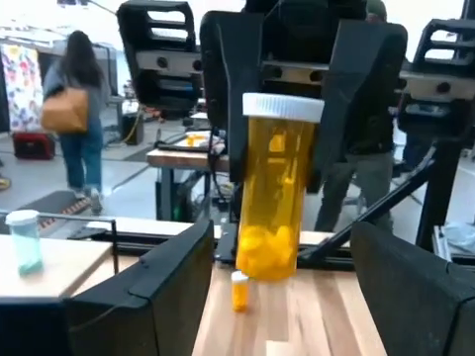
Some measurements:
With x growing to the right, is centre_x minus the bottle seen at column 23, row 218's x less than zero?
[A] no [B] yes

[A]

The bottle seen at column 23, row 218 sits toward which compass direction, west or east, if this photo was taken with the camera level and looking north?
[A] east [B] west

[B]

